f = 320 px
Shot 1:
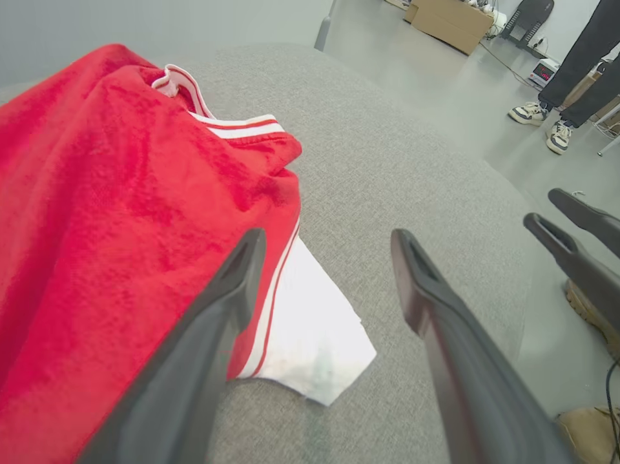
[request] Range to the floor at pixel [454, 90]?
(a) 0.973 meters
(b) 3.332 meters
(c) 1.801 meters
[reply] (c) 1.801 meters
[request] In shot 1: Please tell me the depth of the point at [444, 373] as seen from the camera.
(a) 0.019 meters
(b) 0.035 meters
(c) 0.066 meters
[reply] (c) 0.066 meters
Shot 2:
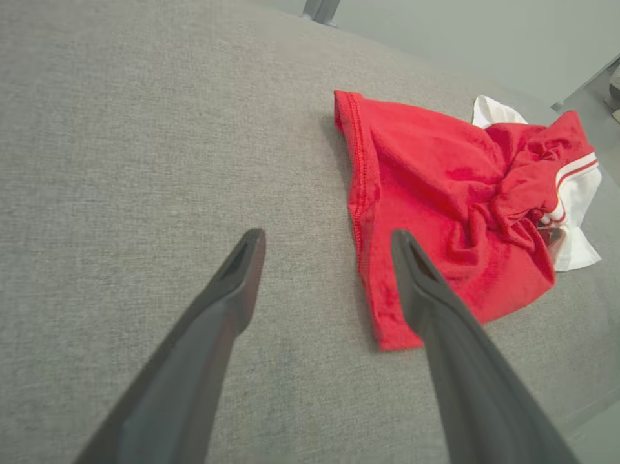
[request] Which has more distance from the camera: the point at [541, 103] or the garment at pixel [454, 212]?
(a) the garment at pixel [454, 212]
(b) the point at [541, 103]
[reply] (b) the point at [541, 103]
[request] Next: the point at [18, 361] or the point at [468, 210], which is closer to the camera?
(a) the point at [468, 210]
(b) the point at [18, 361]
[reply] (b) the point at [18, 361]
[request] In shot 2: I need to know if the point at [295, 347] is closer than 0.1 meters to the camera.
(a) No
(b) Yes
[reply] (a) No
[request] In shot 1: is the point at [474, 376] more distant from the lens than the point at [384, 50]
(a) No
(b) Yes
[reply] (a) No
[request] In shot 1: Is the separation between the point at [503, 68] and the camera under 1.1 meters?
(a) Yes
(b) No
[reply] (b) No
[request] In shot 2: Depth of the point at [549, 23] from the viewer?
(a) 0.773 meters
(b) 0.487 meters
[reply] (a) 0.773 meters
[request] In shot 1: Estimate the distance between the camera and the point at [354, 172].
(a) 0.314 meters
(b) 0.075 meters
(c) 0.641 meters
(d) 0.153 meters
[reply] (a) 0.314 meters
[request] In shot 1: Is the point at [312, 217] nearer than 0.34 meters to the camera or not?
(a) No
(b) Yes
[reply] (b) Yes
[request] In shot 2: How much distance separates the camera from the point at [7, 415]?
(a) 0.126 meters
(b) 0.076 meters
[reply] (a) 0.126 meters
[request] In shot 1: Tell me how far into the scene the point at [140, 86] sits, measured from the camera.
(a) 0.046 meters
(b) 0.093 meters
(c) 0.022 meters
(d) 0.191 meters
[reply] (d) 0.191 meters
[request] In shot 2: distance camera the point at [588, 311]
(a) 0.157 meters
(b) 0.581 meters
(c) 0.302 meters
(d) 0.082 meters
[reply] (c) 0.302 meters
